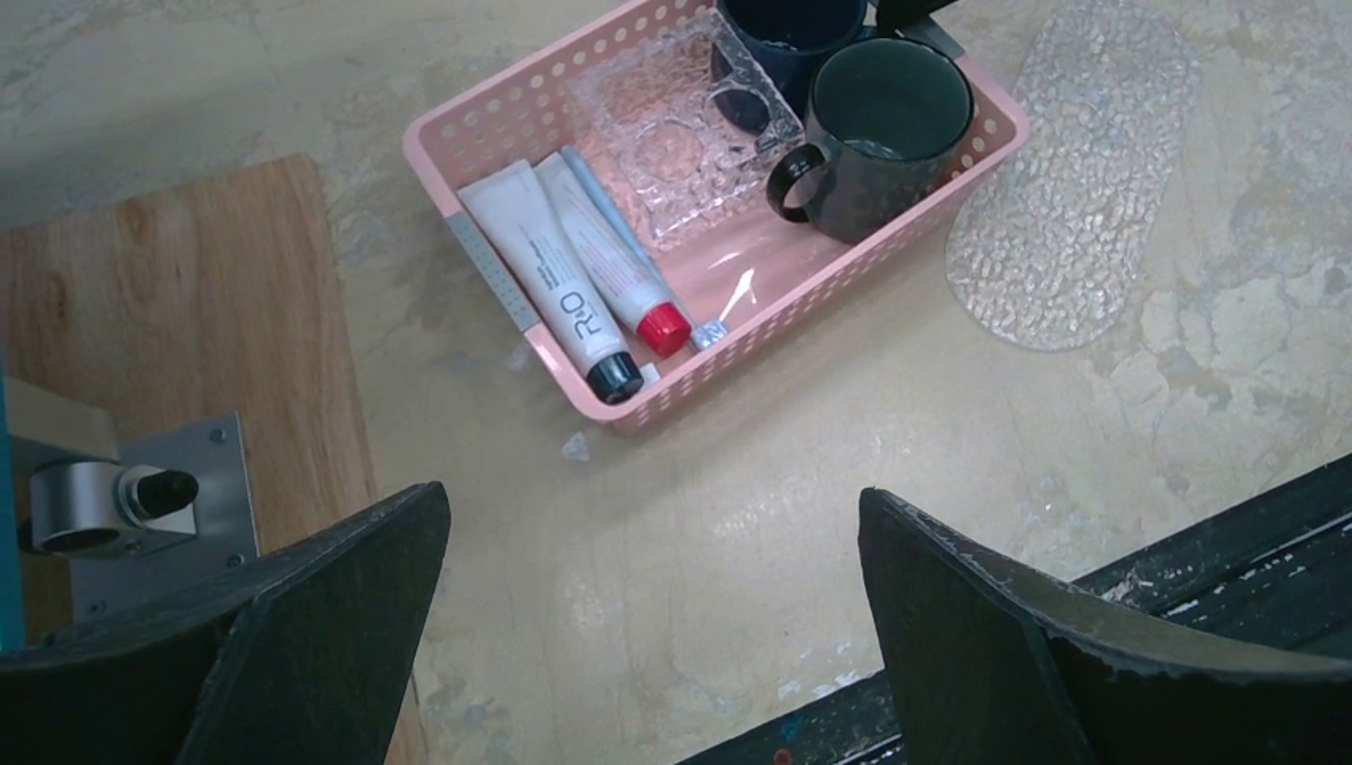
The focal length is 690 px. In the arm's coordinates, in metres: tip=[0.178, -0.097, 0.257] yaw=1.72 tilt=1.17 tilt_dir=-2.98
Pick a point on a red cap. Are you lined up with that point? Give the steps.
Red cap: at (664, 327)
Where the gripper would land, going straight down: (681, 573)
Gap right in the image ≈ -0.010 m
Gap up in the image ≈ 0.133 m
Image right, in the arm's axes = (cos(yaw), sin(yaw)) = (cos(1.72), sin(1.72)) = (-0.149, 0.989)
Image up, in the arm's axes = (-sin(yaw), cos(yaw)) = (-0.989, -0.149)
Move = gap right * image right + gap up * image up = -0.010 * (-0.149, 0.989) + 0.133 * (-0.989, -0.149) = (-0.130, -0.030) m
Target = tip + move = (0.178, -0.097) + (-0.130, -0.030) = (0.048, -0.127) m
Length of the move = sqrt((-0.130)^2 + (-0.030)^2) = 0.133 m
Lined up (within 0.02 m)? 0.133 >= 0.02, so no
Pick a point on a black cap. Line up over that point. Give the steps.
Black cap: at (613, 378)
Where the gripper would land, going straight down: (681, 573)
Gap right in the image ≈ -0.037 m
Gap up in the image ≈ 0.099 m
Image right, in the arm's axes = (cos(yaw), sin(yaw)) = (cos(1.72), sin(1.72)) = (-0.149, 0.989)
Image up, in the arm's axes = (-sin(yaw), cos(yaw)) = (-0.989, -0.149)
Move = gap right * image right + gap up * image up = -0.037 * (-0.149, 0.989) + 0.099 * (-0.989, -0.149) = (-0.092, -0.051) m
Target = tip + move = (0.178, -0.097) + (-0.092, -0.051) = (0.086, -0.148) m
Length of the move = sqrt((-0.092)^2 + (-0.051)^2) = 0.105 m
Lined up before moving (within 0.02 m)? 0.105 >= 0.02, so no
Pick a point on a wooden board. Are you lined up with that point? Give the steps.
Wooden board: at (171, 295)
Where the gripper would land, going straight down: (681, 573)
Gap right in the image ≈ -0.322 m
Gap up in the image ≈ 0.164 m
Image right, in the arm's axes = (cos(yaw), sin(yaw)) = (cos(1.72), sin(1.72)) = (-0.149, 0.989)
Image up, in the arm's axes = (-sin(yaw), cos(yaw)) = (-0.989, -0.149)
Move = gap right * image right + gap up * image up = -0.322 * (-0.149, 0.989) + 0.164 * (-0.989, -0.149) = (-0.114, -0.343) m
Target = tip + move = (0.178, -0.097) + (-0.114, -0.343) = (0.064, -0.440) m
Length of the move = sqrt((-0.114)^2 + (-0.343)^2) = 0.361 m
Lined up (within 0.02 m)? 0.361 >= 0.02, so no
